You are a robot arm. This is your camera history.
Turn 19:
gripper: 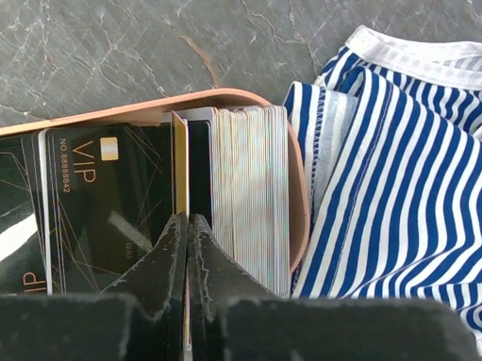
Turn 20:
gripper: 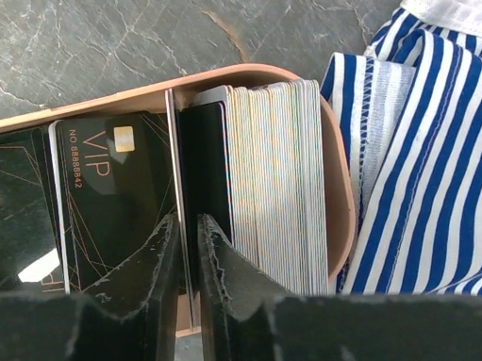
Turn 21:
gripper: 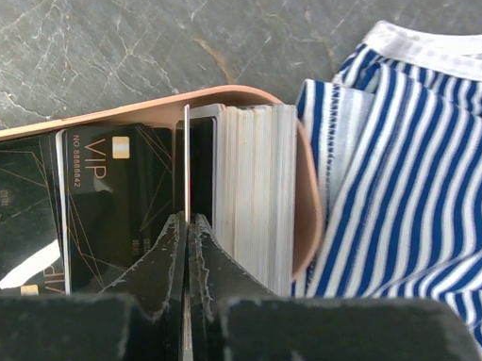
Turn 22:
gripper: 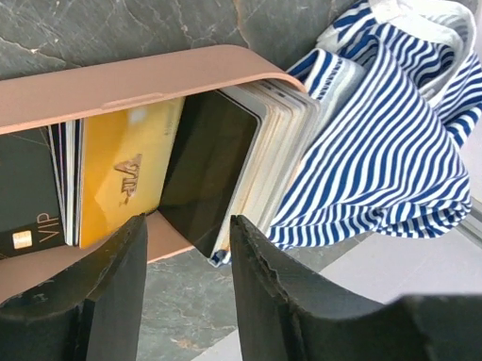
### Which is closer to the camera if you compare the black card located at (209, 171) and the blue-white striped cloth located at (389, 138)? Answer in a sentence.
The black card is nearer the lens.

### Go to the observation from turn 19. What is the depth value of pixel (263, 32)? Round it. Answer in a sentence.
The depth is 23 cm.

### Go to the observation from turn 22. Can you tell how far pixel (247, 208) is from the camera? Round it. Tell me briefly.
Roughly 21 cm from the viewpoint.

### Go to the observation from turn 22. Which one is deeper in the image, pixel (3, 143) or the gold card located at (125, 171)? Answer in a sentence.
The gold card located at (125, 171) is further.

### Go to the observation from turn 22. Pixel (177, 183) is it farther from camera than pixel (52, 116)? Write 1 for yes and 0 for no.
1

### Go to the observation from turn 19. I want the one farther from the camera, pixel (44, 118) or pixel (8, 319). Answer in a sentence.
The farther one is pixel (44, 118).

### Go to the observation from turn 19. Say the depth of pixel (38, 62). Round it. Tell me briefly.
Roughly 19 cm.

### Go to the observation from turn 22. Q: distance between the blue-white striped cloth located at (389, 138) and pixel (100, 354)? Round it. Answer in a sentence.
They're about 26 cm apart.

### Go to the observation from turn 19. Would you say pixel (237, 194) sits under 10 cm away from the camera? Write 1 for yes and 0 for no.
0

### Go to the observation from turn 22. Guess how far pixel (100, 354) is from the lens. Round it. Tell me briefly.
Approximately 7 cm.

